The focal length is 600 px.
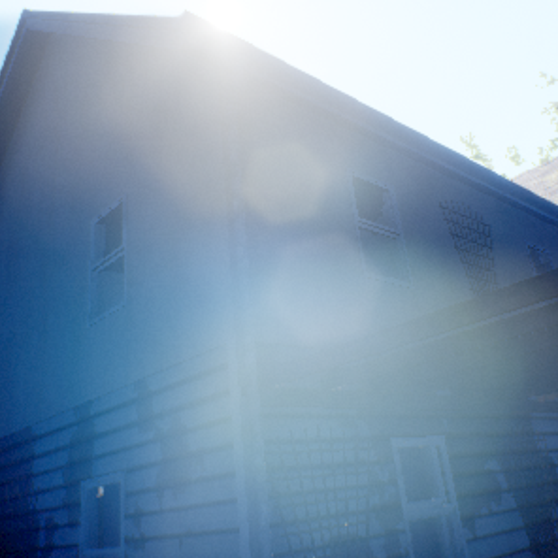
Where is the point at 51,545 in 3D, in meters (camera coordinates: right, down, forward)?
(-2.83, 3.30, 7.97)

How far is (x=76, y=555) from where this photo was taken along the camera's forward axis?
24.5 feet

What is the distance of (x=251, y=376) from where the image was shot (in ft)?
18.6

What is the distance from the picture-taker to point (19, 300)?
1049cm

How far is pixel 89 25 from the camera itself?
887 cm

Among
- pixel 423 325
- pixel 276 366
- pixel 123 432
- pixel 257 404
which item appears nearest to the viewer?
pixel 423 325

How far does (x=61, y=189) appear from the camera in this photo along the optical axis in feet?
32.7

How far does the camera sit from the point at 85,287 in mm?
8577

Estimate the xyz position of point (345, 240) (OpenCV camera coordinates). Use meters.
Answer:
(0.84, -0.50, 7.51)

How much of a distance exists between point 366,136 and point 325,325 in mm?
3277

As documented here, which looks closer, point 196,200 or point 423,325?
point 423,325

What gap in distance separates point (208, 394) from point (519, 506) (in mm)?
4789

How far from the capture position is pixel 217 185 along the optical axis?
649cm

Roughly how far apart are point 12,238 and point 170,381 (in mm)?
6467

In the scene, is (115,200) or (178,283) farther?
(115,200)

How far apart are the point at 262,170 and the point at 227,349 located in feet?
7.16

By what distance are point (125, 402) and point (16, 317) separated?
14.1 ft

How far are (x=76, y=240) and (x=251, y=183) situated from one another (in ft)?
12.1

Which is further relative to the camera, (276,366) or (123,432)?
(123,432)

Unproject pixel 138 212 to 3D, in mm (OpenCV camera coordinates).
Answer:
(-1803, -879, 7772)

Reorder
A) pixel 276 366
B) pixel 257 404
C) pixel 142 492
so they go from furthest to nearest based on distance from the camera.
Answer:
1. pixel 142 492
2. pixel 276 366
3. pixel 257 404

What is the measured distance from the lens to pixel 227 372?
584 centimetres

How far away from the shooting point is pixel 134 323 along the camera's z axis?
7348mm
